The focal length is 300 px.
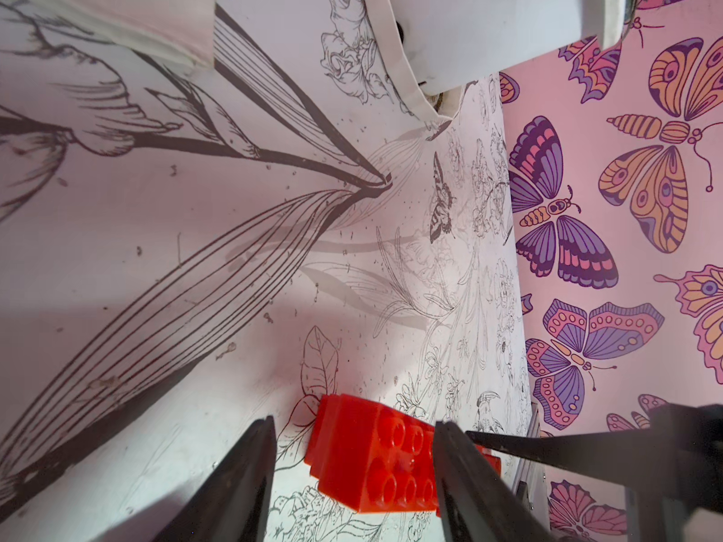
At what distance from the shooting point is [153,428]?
0.103 metres

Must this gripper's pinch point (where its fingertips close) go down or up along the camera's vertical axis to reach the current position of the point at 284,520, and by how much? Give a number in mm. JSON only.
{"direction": "down", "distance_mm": 60}

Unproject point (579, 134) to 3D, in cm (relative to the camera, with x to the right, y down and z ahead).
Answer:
(40.5, -23.8, 56.6)

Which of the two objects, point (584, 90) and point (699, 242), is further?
point (584, 90)

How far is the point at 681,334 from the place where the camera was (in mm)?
532

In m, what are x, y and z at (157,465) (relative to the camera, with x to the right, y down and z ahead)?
(-0.069, 0.062, 0.103)

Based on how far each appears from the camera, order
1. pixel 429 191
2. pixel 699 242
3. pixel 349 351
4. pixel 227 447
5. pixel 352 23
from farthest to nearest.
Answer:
1. pixel 699 242
2. pixel 429 191
3. pixel 352 23
4. pixel 349 351
5. pixel 227 447

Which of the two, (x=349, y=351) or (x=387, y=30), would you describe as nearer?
(x=349, y=351)

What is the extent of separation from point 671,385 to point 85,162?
815mm

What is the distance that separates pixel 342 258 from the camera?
186 millimetres

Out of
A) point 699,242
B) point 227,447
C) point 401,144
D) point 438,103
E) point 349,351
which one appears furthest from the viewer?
point 699,242

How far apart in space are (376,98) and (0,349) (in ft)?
0.757

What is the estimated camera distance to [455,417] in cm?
31.3

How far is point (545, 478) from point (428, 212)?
0.733 m

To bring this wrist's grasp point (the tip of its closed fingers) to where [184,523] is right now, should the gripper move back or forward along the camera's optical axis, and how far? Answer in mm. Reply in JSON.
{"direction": "back", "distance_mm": 39}

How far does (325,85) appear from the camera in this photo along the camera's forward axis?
0.597 feet

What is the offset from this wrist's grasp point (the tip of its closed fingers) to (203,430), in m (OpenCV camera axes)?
(-0.059, 0.008, 0.019)

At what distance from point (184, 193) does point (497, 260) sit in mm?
473

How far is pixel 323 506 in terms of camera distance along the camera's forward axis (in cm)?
16.3

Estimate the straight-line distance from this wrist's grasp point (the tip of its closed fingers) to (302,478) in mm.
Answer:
80

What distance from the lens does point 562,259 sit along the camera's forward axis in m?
0.614

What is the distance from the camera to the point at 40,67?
0.277 ft

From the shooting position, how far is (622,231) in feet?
1.813

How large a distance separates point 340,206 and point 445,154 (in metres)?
0.201

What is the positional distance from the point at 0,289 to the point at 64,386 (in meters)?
0.029

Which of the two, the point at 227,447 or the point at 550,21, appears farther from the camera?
the point at 550,21

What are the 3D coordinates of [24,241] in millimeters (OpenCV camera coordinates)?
(-91, -7, 80)
